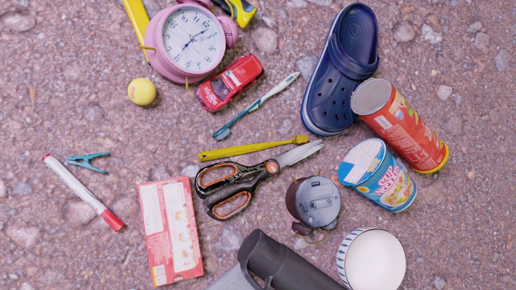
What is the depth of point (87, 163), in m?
0.527
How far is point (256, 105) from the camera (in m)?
0.607
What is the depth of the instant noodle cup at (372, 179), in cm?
63.6
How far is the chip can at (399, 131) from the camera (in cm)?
62.0
